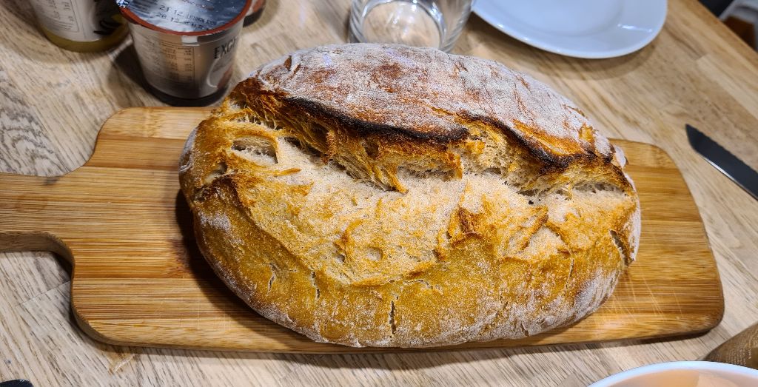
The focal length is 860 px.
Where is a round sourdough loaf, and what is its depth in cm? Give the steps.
Location: (407, 199)
Endpoints: (183, 172), (638, 226)
Size in the image = √((638 − 183)² + (226 − 172)²) = 458 px
True size ≈ 27.0 cm
Distance = focal length × true size / size in the image = 860 × 27.0 / 458 = 50.7 cm
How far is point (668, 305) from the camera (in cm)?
58.5
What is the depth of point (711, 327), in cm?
58.9
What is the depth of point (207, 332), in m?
0.52
